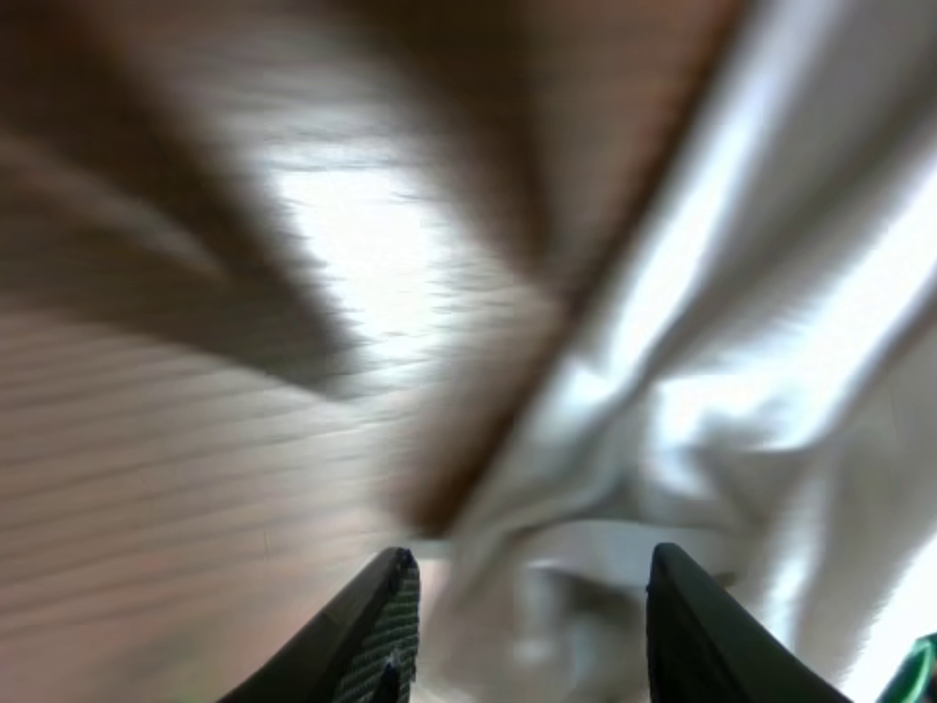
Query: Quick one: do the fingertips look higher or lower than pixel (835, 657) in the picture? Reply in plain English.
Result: The fingertips are higher in the picture.
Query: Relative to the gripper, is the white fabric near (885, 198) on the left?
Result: Nope
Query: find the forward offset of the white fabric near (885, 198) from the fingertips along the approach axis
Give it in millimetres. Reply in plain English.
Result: For the fingertips to be even with the white fabric near (885, 198), the arm must advance 35 millimetres.
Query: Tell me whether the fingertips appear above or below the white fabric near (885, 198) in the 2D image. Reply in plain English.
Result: The fingertips appear below the white fabric near (885, 198) in the 2D image.
